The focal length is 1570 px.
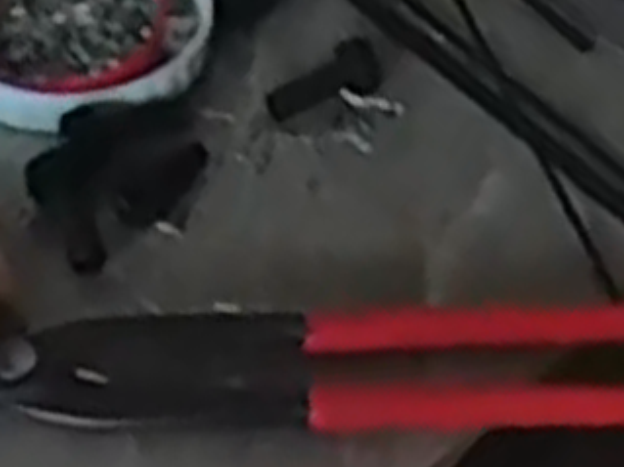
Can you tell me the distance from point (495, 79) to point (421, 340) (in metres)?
0.123

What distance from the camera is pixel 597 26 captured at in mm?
560

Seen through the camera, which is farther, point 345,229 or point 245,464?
point 345,229

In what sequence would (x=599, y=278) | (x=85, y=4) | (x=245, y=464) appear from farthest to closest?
(x=85, y=4) > (x=599, y=278) > (x=245, y=464)

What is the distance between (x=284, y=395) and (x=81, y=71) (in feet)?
0.481

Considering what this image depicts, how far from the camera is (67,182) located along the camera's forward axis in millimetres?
471

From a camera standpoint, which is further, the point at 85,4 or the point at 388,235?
the point at 85,4

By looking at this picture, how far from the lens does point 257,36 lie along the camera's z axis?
0.537m

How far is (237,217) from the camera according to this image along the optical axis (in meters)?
0.475

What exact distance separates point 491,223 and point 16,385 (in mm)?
151

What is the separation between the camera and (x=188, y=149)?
0.485 metres

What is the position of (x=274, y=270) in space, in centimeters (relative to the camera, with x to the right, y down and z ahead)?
(-1.1, 1.1, 46.2)

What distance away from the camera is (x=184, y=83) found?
509 millimetres

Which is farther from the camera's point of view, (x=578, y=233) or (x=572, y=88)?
(x=572, y=88)

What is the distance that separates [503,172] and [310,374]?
0.357 feet

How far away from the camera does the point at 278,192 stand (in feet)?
1.591

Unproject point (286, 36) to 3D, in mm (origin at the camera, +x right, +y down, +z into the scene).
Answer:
(-9, -69, 547)

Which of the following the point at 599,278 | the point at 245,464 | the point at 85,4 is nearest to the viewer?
the point at 245,464

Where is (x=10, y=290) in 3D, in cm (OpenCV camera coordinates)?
(-8.3, 1.5, 43.7)

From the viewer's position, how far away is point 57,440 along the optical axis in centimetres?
41.2

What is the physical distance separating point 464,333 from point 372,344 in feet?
0.085

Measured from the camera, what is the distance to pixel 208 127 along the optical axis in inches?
19.76
